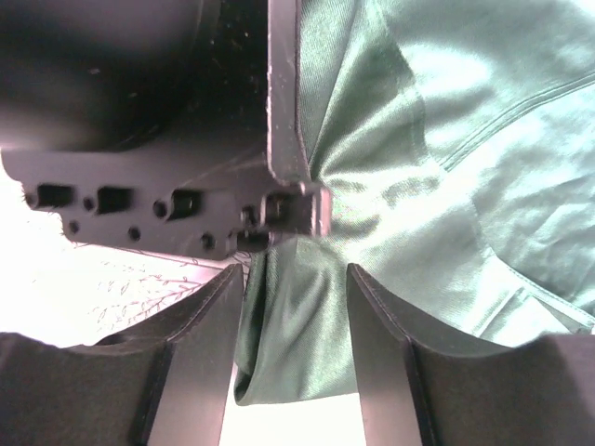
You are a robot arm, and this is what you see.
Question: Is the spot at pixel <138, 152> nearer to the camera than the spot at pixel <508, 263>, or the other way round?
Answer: the spot at pixel <138, 152>

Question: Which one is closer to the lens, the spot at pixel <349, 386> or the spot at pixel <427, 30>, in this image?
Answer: the spot at pixel <427, 30>

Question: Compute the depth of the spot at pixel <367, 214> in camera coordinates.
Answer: 7in

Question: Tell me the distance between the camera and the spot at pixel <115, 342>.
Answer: 3in

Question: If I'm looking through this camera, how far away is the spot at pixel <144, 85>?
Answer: 2in

